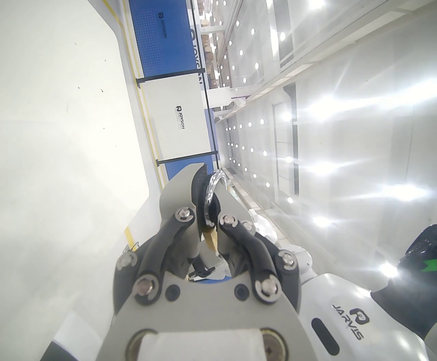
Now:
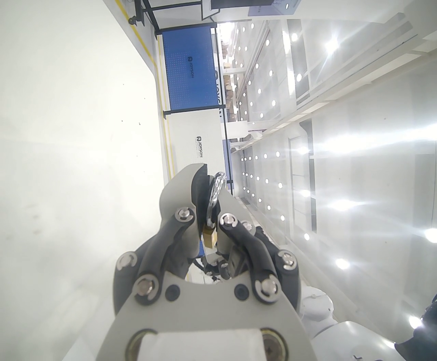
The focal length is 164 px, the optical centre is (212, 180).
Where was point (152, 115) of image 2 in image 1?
[119, 83]
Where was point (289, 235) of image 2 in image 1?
[274, 199]
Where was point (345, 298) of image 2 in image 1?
[324, 252]
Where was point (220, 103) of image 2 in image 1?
[199, 67]
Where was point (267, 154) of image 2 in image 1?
[251, 122]
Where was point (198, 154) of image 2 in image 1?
[179, 126]
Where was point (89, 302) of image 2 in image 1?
[72, 284]
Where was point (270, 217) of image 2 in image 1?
[255, 185]
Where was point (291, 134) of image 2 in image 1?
[275, 99]
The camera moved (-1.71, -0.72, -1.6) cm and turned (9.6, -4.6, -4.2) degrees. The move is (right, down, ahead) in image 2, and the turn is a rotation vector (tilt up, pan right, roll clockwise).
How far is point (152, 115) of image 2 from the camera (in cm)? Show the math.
In image 1: (119, 83)
Lens distortion: small
Without the rotation = (119, 83) rotated by (-9.6, 4.6, 4.2) degrees = (148, 115)
Shift in x = 148 - 152 = -4 px, too small to triangulate
Depth by eye ≈ 60.4 cm
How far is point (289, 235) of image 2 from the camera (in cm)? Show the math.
In image 1: (274, 199)
Lens distortion: small
Without the rotation = (274, 199) rotated by (-9.6, 4.6, 4.2) degrees = (290, 234)
Shift in x = 290 - 289 = 1 px, too small to triangulate
Depth by eye ≈ 647.8 cm
